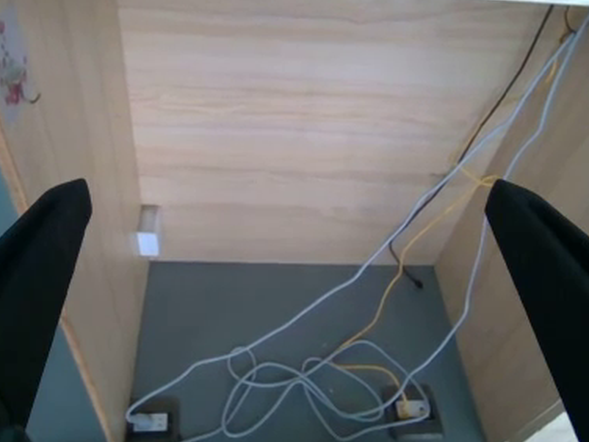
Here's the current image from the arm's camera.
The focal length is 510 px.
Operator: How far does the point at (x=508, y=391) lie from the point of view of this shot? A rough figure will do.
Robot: 43 inches.
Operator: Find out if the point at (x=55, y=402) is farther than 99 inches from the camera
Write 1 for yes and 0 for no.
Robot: 0
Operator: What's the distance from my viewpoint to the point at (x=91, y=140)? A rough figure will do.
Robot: 27 inches.
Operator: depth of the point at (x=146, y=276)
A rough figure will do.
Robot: 51 inches.
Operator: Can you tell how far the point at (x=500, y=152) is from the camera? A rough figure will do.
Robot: 44 inches.
